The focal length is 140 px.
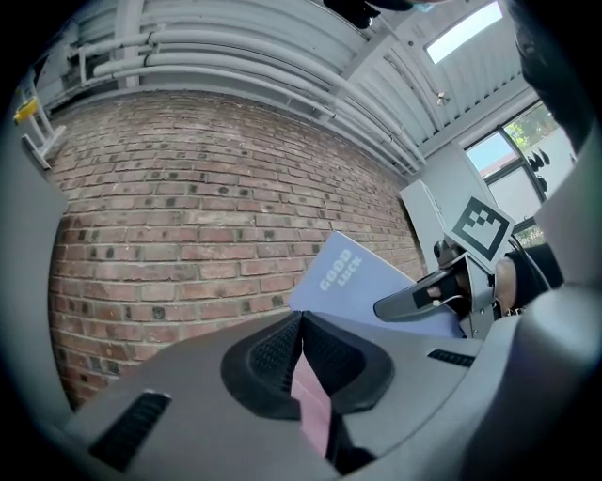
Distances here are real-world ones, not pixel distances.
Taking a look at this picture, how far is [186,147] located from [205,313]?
668 millimetres

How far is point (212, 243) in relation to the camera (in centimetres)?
40.6

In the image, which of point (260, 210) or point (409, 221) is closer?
point (260, 210)

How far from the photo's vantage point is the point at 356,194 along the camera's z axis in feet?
3.029

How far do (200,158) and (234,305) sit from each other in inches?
23.21

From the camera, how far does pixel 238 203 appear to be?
1.619 feet

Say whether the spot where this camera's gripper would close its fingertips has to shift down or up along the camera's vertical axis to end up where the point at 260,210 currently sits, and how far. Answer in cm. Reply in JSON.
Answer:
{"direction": "up", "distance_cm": 16.9}

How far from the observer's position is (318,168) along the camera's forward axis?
2.672ft

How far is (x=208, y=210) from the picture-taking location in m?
0.430

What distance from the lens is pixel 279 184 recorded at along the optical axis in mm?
620

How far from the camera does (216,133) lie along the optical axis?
0.546 meters

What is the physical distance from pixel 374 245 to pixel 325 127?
4.024 feet

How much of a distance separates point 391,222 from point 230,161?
1222 millimetres

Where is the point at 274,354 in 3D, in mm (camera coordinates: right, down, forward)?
(-16, 67, 70)

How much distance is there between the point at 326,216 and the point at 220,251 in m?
0.502

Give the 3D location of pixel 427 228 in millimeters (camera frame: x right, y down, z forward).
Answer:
(1217, -118, 1110)

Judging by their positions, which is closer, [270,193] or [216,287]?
[216,287]

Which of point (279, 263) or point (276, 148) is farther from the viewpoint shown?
point (276, 148)

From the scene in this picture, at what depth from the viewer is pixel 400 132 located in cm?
120.3

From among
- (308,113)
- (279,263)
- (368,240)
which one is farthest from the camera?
(308,113)

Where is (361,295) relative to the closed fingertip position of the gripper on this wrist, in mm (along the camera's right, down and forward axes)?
(78, 25, 77)

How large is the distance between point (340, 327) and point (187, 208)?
0.542m

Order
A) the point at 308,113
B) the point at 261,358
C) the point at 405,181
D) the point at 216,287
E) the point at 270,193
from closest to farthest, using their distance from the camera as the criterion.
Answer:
the point at 261,358 < the point at 216,287 < the point at 270,193 < the point at 308,113 < the point at 405,181

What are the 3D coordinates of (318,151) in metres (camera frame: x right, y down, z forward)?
(0.117, -0.628, 0.897)

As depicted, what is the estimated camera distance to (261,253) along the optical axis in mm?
477

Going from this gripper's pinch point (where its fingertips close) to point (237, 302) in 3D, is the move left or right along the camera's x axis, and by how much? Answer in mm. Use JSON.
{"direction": "left", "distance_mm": 201}

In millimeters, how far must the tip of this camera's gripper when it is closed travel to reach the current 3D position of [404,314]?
113
